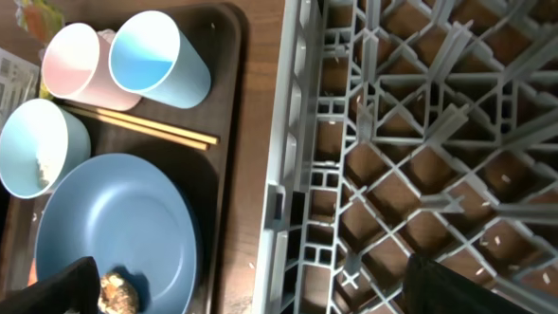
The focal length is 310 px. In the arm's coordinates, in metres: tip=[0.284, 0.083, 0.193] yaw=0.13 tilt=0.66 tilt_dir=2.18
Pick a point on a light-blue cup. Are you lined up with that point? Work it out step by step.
Light-blue cup: at (45, 134)
Going straight down, the gripper lands at: (326, 238)
Error right in the image ≈ -0.363 m
Error up in the image ≈ 0.124 m
Image right, in the arm's axes = (cos(yaw), sin(yaw)) = (cos(0.13), sin(0.13)) = (0.992, 0.130)
Image up, in the arm's axes = (-sin(yaw), cos(yaw)) = (-0.130, 0.992)
Move = error right × image right + error up × image up = -0.363 × (0.992, 0.130) + 0.124 × (-0.130, 0.992) = (-0.376, 0.076) m
Goal = tip + move = (0.284, 0.083) + (-0.376, 0.076) = (-0.092, 0.159) m
Distance to move = √((-0.376)² + 0.076²) = 0.384 m
Lined up (within 0.02 m)? 0.384 ≥ 0.02, so no
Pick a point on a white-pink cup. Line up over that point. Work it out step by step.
White-pink cup: at (77, 77)
Going straight down, the gripper lands at: (326, 238)
Error right in the image ≈ -0.263 m
Error up in the image ≈ 0.172 m
Image right, in the arm's axes = (cos(yaw), sin(yaw)) = (cos(0.13), sin(0.13)) = (0.992, 0.130)
Image up, in the arm's axes = (-sin(yaw), cos(yaw)) = (-0.130, 0.992)
Move = error right × image right + error up × image up = -0.263 × (0.992, 0.130) + 0.172 × (-0.130, 0.992) = (-0.283, 0.136) m
Goal = tip + move = (0.284, 0.083) + (-0.283, 0.136) = (0.001, 0.219) m
Distance to move = √((-0.283)² + 0.136²) = 0.314 m
Lined up before moving (within 0.02 m)? 0.314 ≥ 0.02, so no
